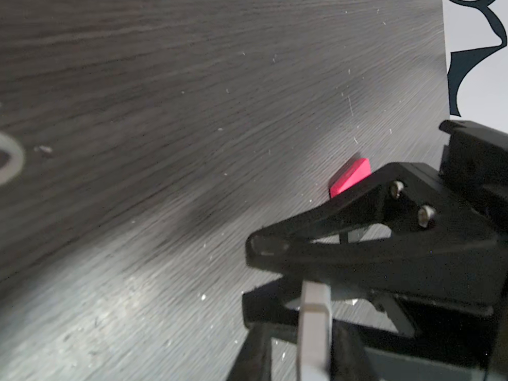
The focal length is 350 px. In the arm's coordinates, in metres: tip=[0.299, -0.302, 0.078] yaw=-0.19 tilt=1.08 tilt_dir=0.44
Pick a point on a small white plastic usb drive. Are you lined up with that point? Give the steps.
Small white plastic usb drive: pixel (312, 350)
Spot straight below the gripper: (157, 301)
Error right in the image ≈ -0.009 m, ignoring height (the point only appears right of the landing spot because of the viewpoint)
Error up in the image ≈ 0.004 m
Image right, in the arm's axes = (cos(yaw), sin(yaw)) = (cos(-0.19), sin(-0.19)) = (0.982, -0.189)
Image up, in the arm's axes = (-sin(yaw), cos(yaw)) = (0.189, 0.982)
Move = error right × image right + error up × image up = -0.009 × (0.982, -0.189) + 0.004 × (0.189, 0.982) = (-0.008, 0.006) m
New position = tip + move = (0.299, -0.302) + (-0.008, 0.006) = (0.291, -0.296) m
Distance to move = √((-0.008)² + 0.006²) = 0.010 m
Lined up (within 0.02 m)? 0.010 < 0.02, so yes
